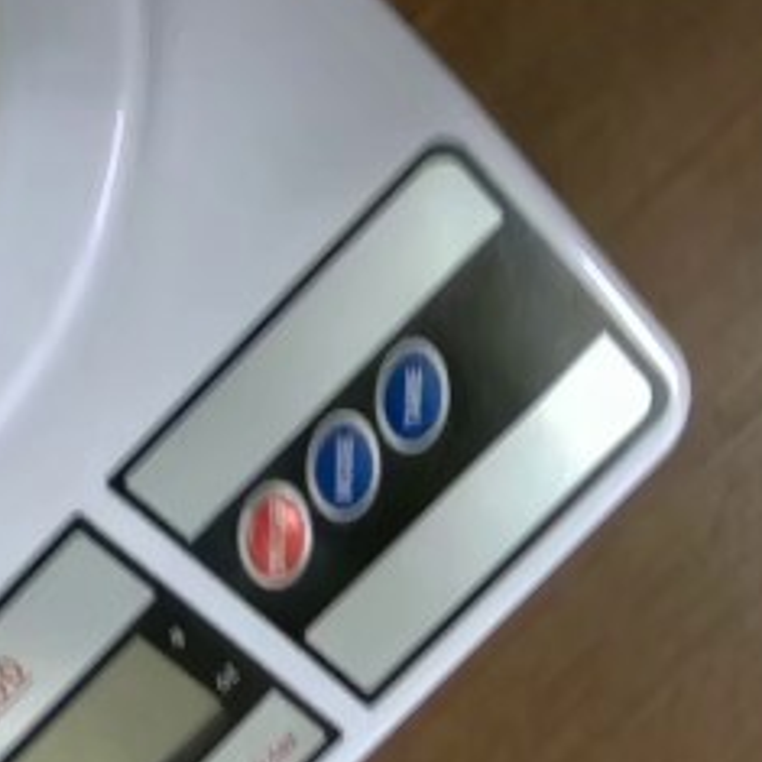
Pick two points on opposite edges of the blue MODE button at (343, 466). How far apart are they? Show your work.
Actual span ≈ 1.7 cm
Opposite edges: (343, 410), (343, 520)
Apparent span = 520 − 410 = 110 px
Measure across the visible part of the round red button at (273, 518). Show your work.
Actual span ≈ 1.6 cm
Opposite edges: (273, 481), (273, 588)
Apparent span = 588 − 481 = 107 px
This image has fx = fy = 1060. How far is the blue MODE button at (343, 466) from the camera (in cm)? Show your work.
Distance = focal length × actual span / apparent span = 1060 × 1.7 / 110 = 16.4 cm
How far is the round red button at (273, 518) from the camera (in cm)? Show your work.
Distance = focal length × actual span / apparent span = 1060 × 1.6 / 107 = 15.9 cm
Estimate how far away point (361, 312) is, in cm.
15.0
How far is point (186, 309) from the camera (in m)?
0.145
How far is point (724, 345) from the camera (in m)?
0.177
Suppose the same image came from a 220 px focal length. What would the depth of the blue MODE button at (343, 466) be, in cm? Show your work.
Distance = focal length × actual span / apparent span = 220 × 1.7 / 110 = 3.4 cm
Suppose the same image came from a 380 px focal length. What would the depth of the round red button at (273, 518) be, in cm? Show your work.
Distance = focal length × actual span / apparent span = 380 × 1.6 / 107 = 5.7 cm
